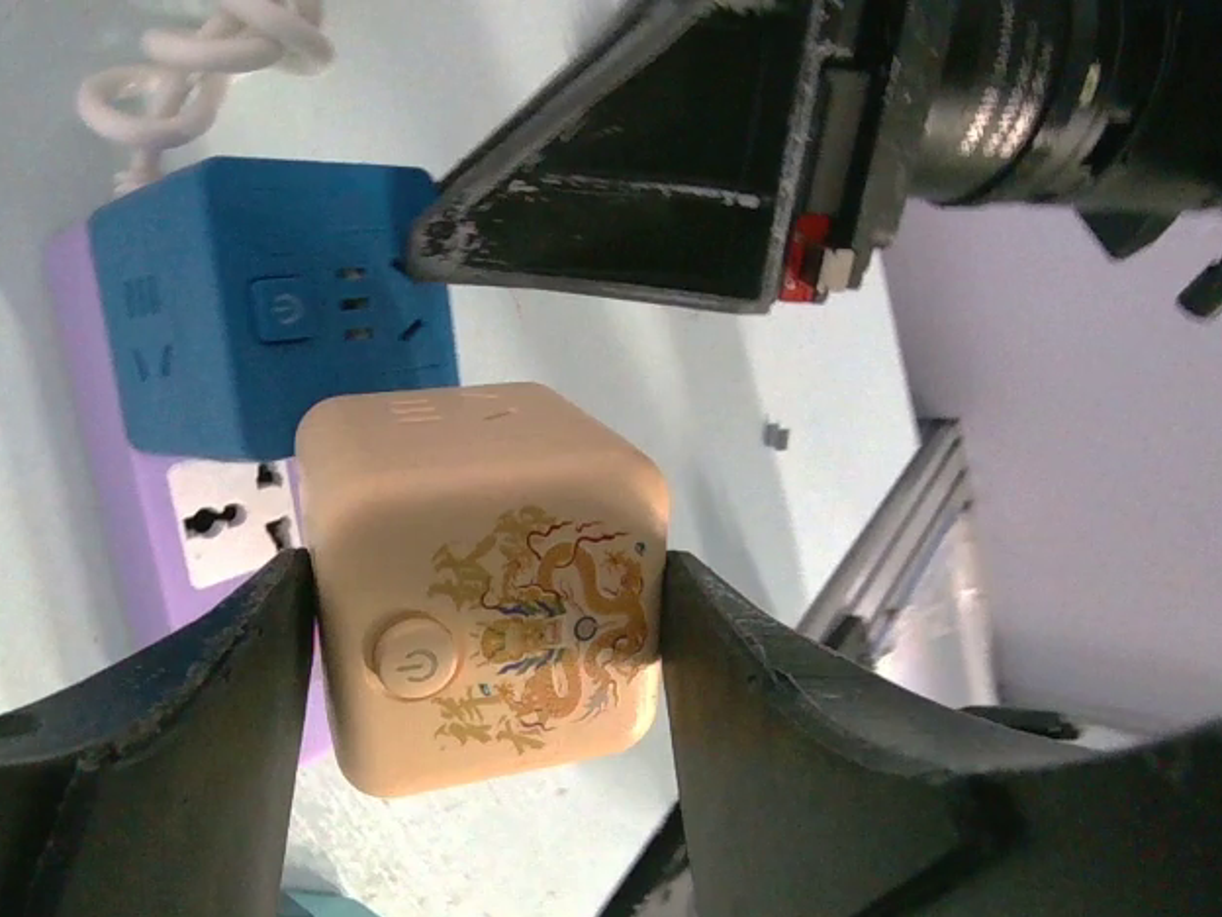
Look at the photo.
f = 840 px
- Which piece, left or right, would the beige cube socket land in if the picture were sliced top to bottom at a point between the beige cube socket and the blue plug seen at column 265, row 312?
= right
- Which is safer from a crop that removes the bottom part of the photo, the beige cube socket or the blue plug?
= the blue plug
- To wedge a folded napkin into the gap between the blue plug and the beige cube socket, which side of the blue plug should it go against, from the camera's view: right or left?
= right
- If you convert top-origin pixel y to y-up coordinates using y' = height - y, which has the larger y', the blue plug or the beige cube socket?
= the blue plug
